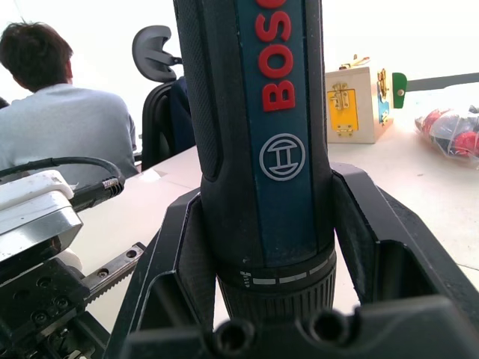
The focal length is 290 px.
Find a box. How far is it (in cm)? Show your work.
Location: (360, 105)
Edges: (358, 67), (360, 143)
Apparent span = sqrt((360 - 358)^2 + (143 - 67)^2) = 76 px
Physical span ≈ 12.8 cm
Distance from the camera = focal length * physical span / apparent span = 290 * 12.8 / 76 = 48.8 cm
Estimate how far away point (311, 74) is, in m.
0.07
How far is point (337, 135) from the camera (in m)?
0.54
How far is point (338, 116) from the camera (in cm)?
52.3
